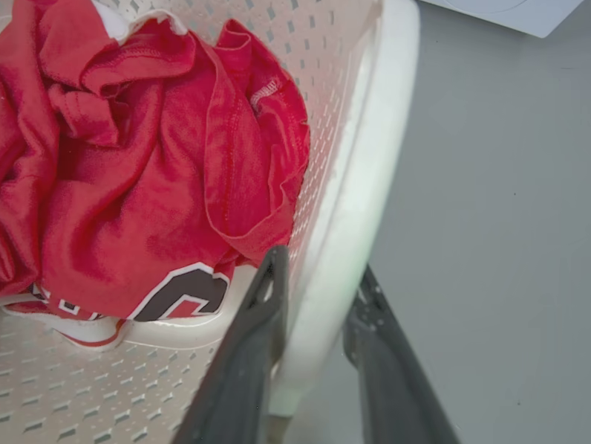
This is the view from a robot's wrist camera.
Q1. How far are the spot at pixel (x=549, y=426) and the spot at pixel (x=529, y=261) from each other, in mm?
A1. 200 mm.

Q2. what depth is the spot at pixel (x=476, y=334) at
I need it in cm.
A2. 43.5 cm.

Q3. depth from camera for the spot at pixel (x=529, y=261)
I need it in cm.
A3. 45.4 cm.

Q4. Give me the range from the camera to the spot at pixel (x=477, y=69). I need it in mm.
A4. 506 mm.

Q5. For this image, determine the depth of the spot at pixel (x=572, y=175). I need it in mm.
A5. 479 mm.

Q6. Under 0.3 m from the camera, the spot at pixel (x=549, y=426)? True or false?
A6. False.

